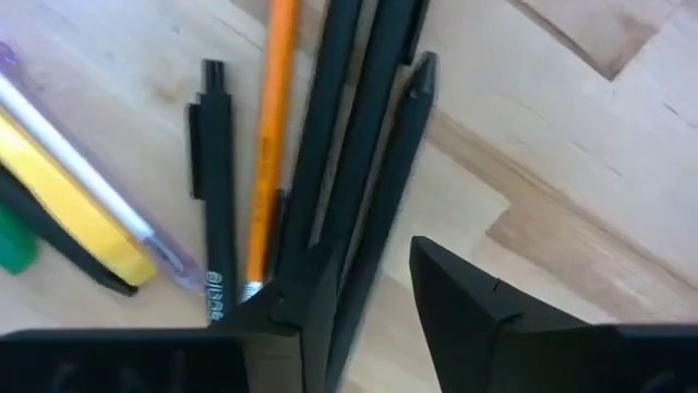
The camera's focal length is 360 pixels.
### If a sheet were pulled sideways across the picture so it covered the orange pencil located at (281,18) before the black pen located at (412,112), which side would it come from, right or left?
Left

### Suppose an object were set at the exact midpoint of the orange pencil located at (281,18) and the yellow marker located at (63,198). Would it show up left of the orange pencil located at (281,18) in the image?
Yes

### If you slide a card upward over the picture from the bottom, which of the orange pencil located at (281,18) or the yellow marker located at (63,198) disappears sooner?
The yellow marker

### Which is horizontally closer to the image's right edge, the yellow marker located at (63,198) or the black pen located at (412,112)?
The black pen

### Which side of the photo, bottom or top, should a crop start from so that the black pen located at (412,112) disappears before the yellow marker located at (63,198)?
Top

